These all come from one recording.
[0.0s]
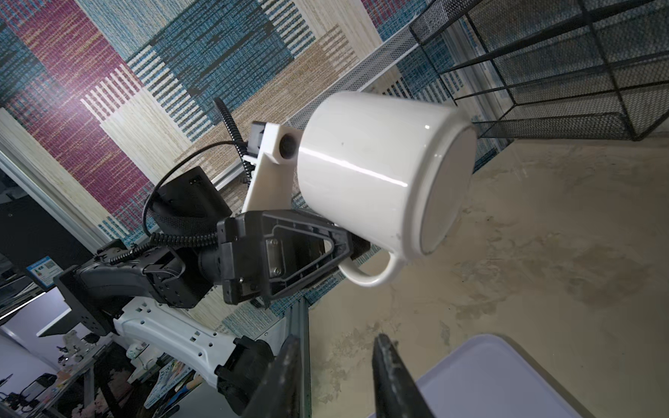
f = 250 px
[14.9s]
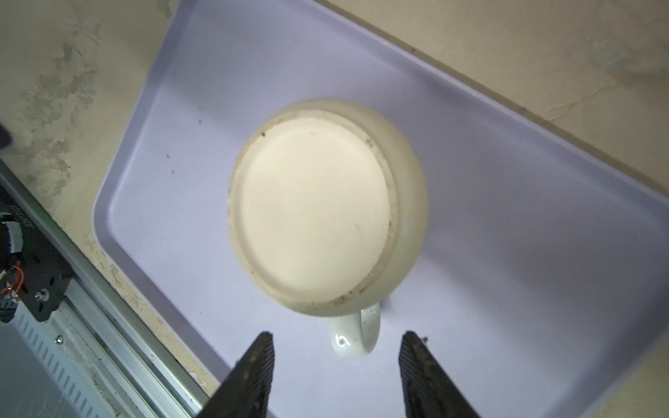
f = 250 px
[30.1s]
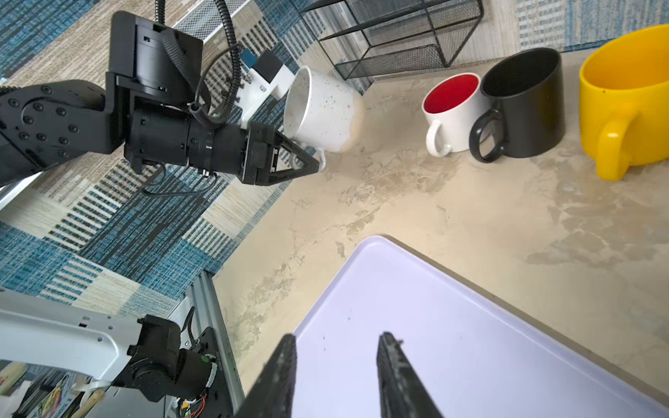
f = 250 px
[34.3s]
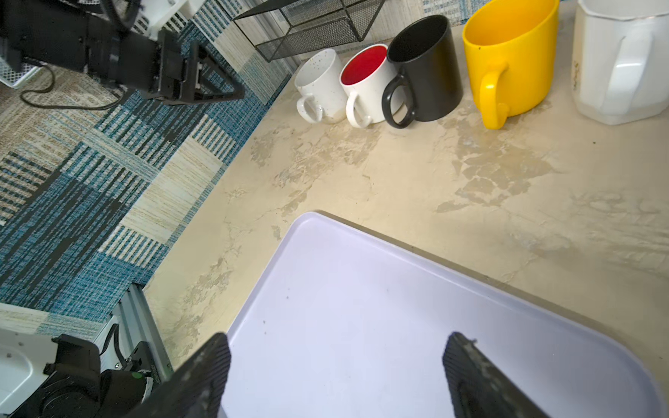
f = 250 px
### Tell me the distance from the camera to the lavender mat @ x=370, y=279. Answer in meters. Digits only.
0.300

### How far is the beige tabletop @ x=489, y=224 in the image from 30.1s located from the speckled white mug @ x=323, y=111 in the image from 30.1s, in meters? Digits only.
0.244

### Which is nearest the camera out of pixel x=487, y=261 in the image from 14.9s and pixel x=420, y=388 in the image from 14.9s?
pixel x=420, y=388 in the image from 14.9s

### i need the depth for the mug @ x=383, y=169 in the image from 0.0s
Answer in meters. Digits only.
0.122

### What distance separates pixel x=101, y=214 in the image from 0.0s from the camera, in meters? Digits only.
0.653

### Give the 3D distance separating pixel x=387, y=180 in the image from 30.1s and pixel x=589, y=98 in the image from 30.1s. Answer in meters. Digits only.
0.282

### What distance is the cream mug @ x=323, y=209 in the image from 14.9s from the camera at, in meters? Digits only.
0.092

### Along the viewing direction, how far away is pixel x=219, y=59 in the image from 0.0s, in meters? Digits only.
0.611

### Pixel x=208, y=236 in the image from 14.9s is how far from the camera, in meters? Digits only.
0.223

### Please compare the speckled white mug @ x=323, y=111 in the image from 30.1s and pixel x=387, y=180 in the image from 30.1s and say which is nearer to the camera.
speckled white mug @ x=323, y=111 in the image from 30.1s

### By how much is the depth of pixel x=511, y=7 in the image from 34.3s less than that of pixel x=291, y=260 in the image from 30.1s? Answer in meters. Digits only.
0.244

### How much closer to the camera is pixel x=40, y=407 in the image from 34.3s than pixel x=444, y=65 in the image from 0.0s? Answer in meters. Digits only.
0.386

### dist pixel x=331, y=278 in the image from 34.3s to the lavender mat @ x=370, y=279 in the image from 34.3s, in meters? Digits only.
0.057

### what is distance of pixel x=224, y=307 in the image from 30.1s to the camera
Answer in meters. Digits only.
0.558

